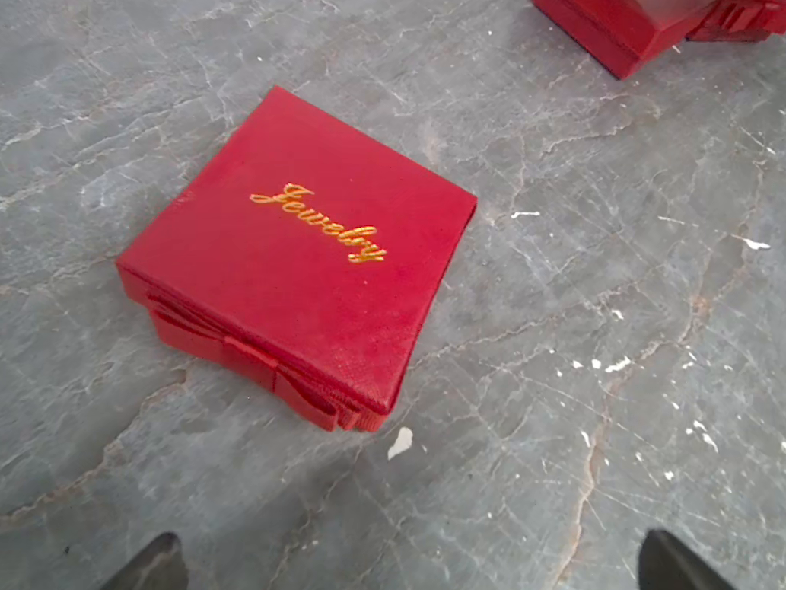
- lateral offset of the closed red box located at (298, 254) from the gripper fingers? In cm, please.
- Left by 3.4 cm
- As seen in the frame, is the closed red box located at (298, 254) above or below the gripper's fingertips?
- Above
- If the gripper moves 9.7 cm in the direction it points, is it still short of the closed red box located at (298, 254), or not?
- Nope
